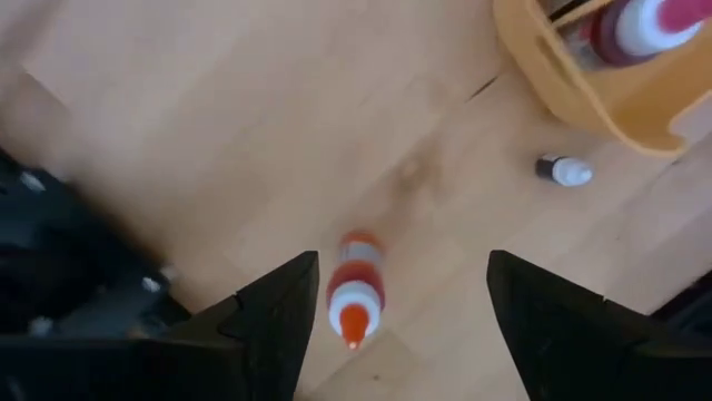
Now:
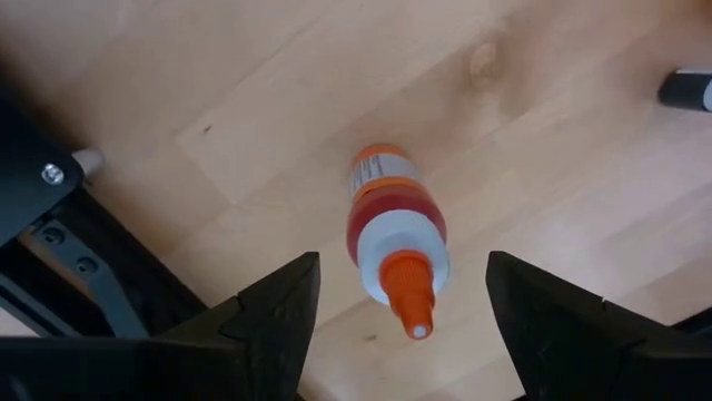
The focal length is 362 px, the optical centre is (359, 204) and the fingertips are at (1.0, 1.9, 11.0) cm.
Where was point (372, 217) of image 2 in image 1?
[338, 286]
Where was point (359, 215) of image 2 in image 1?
[333, 285]
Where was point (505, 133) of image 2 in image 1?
[439, 212]
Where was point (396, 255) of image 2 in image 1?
[349, 307]
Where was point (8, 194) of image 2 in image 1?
[122, 301]
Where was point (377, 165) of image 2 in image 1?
[348, 250]
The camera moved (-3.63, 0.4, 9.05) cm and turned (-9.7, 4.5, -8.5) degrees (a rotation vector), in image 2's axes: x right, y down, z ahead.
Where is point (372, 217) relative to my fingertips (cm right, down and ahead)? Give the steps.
Same point in image 1: (338, 286)
Lens distortion: small
Corrected for the turn = (338, 286) rotated by (9.7, -4.5, 8.5) degrees = (303, 218)
Parallax in x = 303 − 372 = -69 px
Pixels from centre = 303 − 359 = -56 px
Depth = (focal length × move right − pixels from centre × move ahead) ÷ parallax = (362 × (-3.63) − (-56) × 9.05) ÷ (-69) = (-1314.06 − (-506.8)) ÷ (-69) = -807.26 ÷ (-69) = 11.7 cm
Right of the camera = (x − centre x) × depth ÷ focal length = (372 − 359) × 11.7 ÷ 362 = 0.4 cm
Down from the camera = (y − centre y) × depth ÷ focal length = (217 − 204) × 11.7 ÷ 362 = 0.4 cm
From the fingertips = (right, down, depth) − fingertips = (0.4, 0.4, 11.7) − (1.0, 1.9, 11.0) = (-0.6, -1.5, 0.7) cm
If I closed now, would that point be between the fingertips? maybe
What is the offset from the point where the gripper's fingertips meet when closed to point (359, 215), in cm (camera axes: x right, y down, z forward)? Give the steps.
Same point in image 1: (333, 285)
Lens distortion: small
Corrected for the turn = (333, 285) rotated by (9.7, -4.5, 8.5) degrees = (298, 216)
Parallax in x = 298 − 359 = -61 px
Pixels from centre = 298 − 359 = -61 px
Depth = (focal length × move right − pixels from centre × move ahead) ÷ parallax = (362 × (-3.63) − (-61) × 9.05) ÷ (-61) = (-1314.06 − (-552.05)) ÷ (-61) = -762.01 ÷ (-61) = 12.5 cm
Right of the camera = (x − centre x) × depth ÷ focal length = (359 − 359) × 12.5 ÷ 362 = 0.0 cm
Down from the camera = (y − centre y) × depth ÷ focal length = (215 − 204) × 12.5 ÷ 362 = 0.4 cm
From the fingertips = (right, down, depth) − fingertips = (0.0, 0.4, 12.5) − (1.0, 1.9, 11.0) = (-1.0, -1.5, 1.5) cm
If I closed now, would that point be between the fingertips? no
